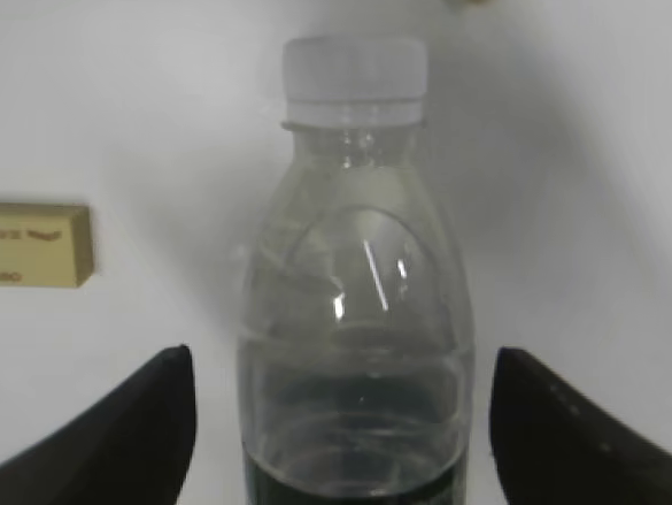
the spot at pixel (x=279, y=32) depth (cm)	15.1
estimated depth of the spot at pixel (x=277, y=43) (cm)	15.2
the spot at pixel (x=176, y=474)–the spot at pixel (x=277, y=43) distance (cm)	10.8
the spot at pixel (x=141, y=469) compared to the spot at pixel (x=70, y=189), nearer	spot at pixel (x=141, y=469)
d(the spot at pixel (x=121, y=83), the spot at pixel (x=70, y=189)) (cm)	3.4
distance camera to the spot at pixel (x=176, y=474) (cm)	10.9
